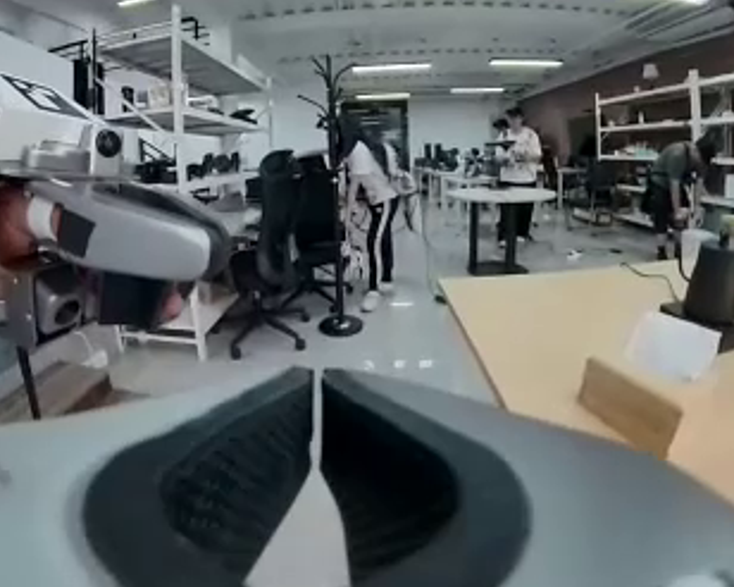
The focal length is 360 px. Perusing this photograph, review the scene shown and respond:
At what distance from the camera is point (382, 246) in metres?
2.658

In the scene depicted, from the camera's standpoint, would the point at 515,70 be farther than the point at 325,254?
Yes

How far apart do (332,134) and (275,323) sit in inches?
46.80

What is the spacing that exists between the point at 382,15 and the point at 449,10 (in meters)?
0.796

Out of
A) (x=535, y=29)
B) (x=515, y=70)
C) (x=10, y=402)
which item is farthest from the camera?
(x=515, y=70)

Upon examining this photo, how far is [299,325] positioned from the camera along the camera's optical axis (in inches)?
95.87

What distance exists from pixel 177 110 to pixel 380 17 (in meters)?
3.158

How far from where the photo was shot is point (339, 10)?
10.577 ft

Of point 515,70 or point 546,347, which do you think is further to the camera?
point 515,70

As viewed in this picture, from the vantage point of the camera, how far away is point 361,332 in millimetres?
2372

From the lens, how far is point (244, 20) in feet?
10.444

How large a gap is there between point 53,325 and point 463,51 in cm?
593.8

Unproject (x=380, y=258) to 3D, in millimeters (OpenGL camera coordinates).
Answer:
(101, 255, -2723)

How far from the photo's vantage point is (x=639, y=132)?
172.87 inches

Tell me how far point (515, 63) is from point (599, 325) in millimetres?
5368

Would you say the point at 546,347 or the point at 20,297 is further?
the point at 546,347

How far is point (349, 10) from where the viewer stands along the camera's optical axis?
3.231m

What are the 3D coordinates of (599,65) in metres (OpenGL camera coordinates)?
(4.006, 3.434, -4.686)

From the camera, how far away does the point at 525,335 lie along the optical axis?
745mm

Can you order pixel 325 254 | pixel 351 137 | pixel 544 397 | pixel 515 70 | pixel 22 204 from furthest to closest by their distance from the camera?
1. pixel 515 70
2. pixel 325 254
3. pixel 351 137
4. pixel 544 397
5. pixel 22 204

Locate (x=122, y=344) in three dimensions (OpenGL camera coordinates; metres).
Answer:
(-1.464, -0.388, -1.962)

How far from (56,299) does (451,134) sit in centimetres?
606.6

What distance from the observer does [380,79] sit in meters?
4.883
